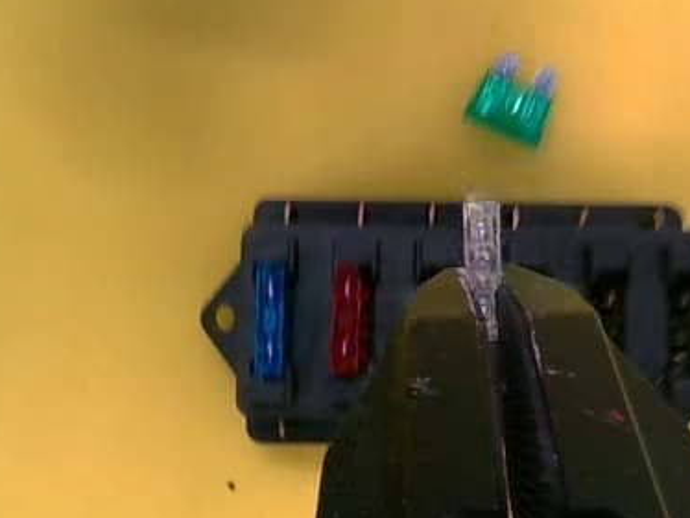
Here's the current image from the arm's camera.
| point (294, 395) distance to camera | 13.1 centimeters. |
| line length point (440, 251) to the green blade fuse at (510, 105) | 4.4 centimeters. |
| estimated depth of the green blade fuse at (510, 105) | 15.6 centimeters. |
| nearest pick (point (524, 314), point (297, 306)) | Point (524, 314). |
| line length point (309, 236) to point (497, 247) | 4.3 centimeters. |
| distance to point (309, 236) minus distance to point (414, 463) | 7.3 centimeters. |
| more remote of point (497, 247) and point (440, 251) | Point (440, 251). |
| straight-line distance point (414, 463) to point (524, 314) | 2.4 centimeters. |
